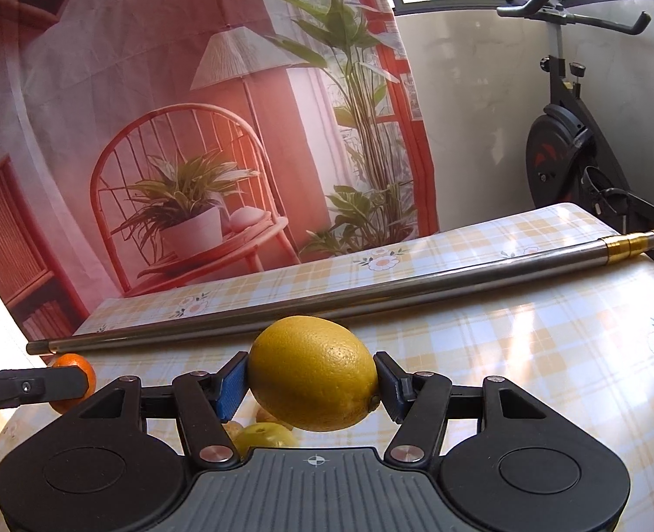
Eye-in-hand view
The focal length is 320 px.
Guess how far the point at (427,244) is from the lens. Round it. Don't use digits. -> forty-five centimetres
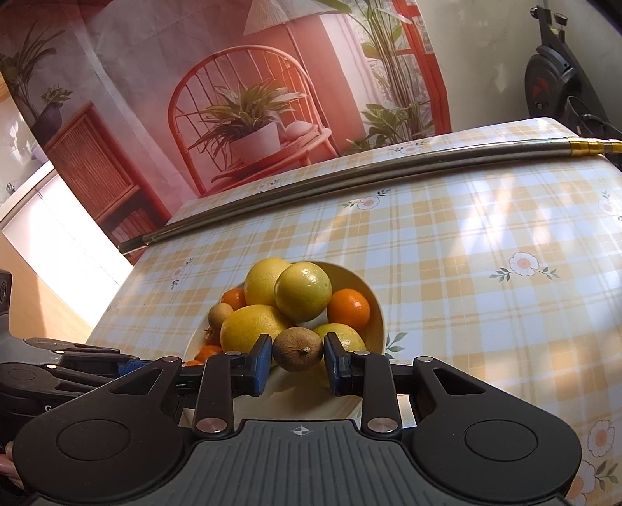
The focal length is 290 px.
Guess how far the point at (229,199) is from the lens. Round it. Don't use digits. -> sixty-three centimetres
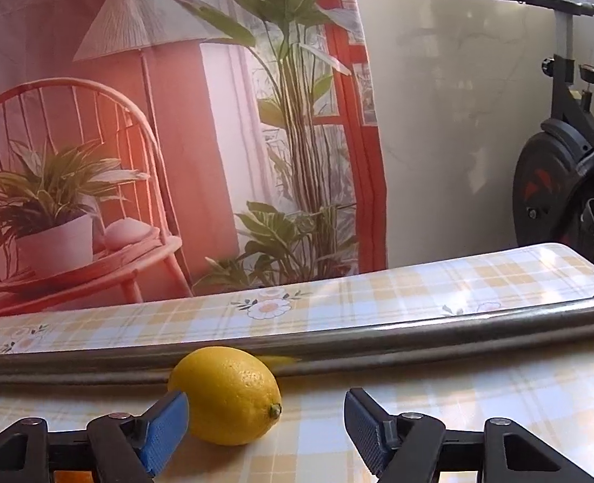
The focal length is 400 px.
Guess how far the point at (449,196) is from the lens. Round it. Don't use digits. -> one hundred forty centimetres
